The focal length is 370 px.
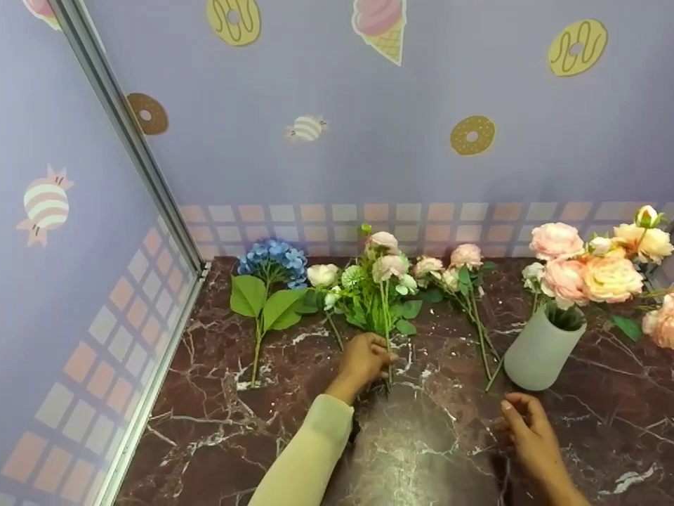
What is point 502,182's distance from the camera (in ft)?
2.729

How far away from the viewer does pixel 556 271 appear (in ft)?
1.789

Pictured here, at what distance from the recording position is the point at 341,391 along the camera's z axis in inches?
23.78

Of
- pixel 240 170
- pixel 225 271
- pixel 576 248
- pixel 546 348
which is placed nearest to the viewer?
pixel 576 248

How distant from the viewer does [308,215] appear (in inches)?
36.60

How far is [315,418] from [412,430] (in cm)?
22.7

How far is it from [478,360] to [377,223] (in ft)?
1.274

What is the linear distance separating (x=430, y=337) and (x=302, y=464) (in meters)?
0.406

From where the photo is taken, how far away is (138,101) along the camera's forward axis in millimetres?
746

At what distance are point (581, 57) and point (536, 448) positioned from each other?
2.098 feet

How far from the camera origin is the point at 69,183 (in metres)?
0.644

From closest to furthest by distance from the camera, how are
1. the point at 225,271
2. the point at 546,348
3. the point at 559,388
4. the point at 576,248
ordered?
the point at 576,248, the point at 546,348, the point at 559,388, the point at 225,271

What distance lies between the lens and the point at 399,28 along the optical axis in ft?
2.055

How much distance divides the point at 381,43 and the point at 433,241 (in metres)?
0.488

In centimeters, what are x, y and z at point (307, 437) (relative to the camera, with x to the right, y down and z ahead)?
(-4.5, 27.9, 55.4)

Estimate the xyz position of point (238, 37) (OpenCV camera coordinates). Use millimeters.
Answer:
(-170, -372, 647)

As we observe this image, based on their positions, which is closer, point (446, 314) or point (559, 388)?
point (559, 388)

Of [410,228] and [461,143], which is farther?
[410,228]

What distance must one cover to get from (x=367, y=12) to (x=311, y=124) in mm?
222

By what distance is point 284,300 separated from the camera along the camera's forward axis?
86.7 centimetres

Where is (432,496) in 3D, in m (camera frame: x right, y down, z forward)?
(0.160, 0.409, 0.610)

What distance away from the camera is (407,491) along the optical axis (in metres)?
0.618
